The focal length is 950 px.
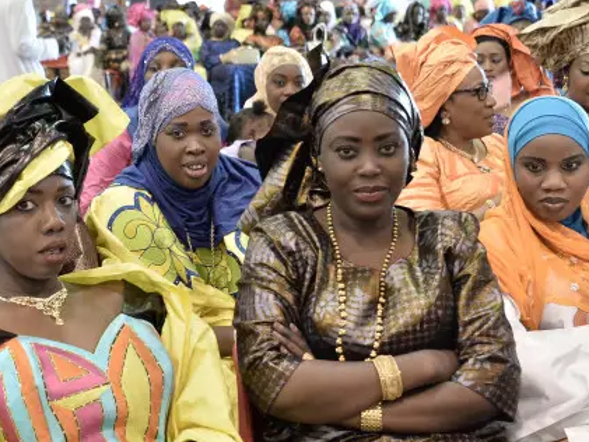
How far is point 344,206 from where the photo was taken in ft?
6.95

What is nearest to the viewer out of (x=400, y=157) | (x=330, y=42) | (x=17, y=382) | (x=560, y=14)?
(x=17, y=382)

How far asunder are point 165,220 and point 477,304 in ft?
3.96

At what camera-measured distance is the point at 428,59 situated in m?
3.28

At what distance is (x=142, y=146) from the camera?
10.2 ft

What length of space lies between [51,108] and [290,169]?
65 cm

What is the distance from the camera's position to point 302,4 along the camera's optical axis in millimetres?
11691

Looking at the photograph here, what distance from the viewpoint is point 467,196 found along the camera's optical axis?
3.11 meters

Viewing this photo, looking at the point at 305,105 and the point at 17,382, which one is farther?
the point at 305,105

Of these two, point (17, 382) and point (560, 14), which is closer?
point (17, 382)

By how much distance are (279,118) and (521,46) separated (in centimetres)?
218

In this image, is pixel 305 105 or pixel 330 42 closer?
pixel 305 105

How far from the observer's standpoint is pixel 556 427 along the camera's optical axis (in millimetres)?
2200

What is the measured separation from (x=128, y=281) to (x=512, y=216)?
1028 millimetres

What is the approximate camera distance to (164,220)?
293 cm

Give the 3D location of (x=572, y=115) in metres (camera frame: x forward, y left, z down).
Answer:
(2.49, -0.72, -0.28)

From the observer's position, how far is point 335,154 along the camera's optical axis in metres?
2.07

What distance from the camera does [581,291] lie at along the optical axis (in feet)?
7.96

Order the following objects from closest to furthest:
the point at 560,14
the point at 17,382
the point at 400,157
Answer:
the point at 17,382 → the point at 400,157 → the point at 560,14

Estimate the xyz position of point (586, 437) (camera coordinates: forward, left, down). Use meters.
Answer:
(2.13, -0.65, 0.48)

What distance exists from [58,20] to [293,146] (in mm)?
13845

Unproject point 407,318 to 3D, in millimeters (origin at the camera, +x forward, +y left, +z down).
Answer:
(2056, -244, 210)

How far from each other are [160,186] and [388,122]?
116cm
